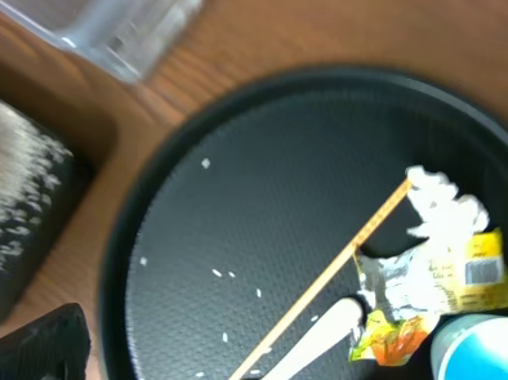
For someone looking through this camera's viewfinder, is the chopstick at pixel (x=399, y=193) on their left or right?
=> Right
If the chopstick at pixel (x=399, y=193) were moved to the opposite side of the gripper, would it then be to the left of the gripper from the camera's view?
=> Yes
